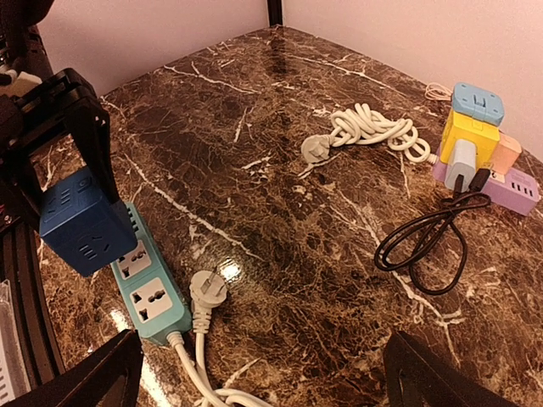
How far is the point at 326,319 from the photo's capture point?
0.799 ft

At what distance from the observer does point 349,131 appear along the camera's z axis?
1.161ft

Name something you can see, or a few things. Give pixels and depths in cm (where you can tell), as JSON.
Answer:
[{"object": "black cable", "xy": [433, 232]}, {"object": "blue cube-shaped plug adapter", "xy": [80, 229], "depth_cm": 17.9}, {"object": "teal power strip", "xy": [148, 292], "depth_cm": 23.8}]

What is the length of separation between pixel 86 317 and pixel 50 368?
0.08 metres

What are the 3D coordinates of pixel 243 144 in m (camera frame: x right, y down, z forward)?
(-0.028, -0.082, 0.393)

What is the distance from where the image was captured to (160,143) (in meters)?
0.41

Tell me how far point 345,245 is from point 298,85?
12.59 inches

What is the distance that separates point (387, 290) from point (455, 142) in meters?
0.18

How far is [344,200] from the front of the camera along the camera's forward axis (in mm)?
322

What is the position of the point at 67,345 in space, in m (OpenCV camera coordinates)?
(-0.208, 0.150, 0.235)

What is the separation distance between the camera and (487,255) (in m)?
0.26

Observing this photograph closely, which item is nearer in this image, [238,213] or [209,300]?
[209,300]

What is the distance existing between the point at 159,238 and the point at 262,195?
12.7 cm

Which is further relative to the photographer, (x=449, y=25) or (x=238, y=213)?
(x=449, y=25)

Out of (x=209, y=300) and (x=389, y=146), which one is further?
(x=389, y=146)

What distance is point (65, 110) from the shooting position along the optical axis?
15.2 centimetres

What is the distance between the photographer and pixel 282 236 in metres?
0.30

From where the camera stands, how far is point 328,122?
409mm
